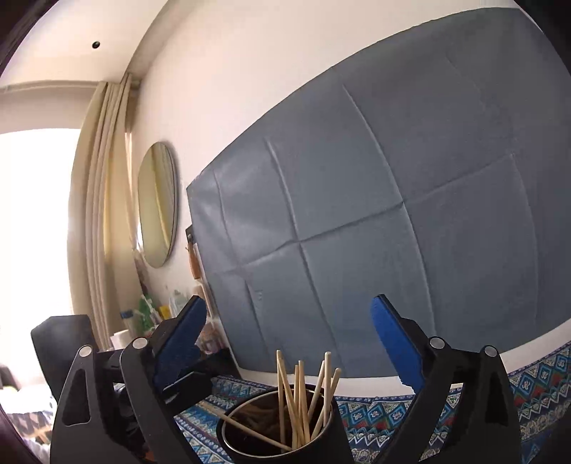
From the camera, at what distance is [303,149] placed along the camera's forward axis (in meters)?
0.397

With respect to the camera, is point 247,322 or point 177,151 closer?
point 247,322

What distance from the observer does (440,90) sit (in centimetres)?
22.5

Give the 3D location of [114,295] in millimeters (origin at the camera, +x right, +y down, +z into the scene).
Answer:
(-853, 286, 824)

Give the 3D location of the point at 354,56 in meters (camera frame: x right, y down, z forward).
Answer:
(0.134, -0.347, 0.300)

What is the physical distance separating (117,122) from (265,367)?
1.640m

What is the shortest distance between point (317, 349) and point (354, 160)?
14.91 inches

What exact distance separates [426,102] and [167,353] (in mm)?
415

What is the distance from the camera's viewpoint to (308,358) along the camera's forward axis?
1.435ft

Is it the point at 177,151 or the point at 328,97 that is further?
the point at 177,151

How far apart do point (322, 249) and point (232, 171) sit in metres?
0.306

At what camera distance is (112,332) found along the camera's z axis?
72.5 centimetres

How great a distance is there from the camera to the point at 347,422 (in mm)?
253

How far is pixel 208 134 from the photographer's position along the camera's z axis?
23.19 inches

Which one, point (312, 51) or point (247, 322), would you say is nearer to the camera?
point (312, 51)

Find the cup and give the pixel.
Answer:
[273, 433]

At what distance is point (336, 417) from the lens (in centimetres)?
12.3

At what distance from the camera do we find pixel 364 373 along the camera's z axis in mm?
357
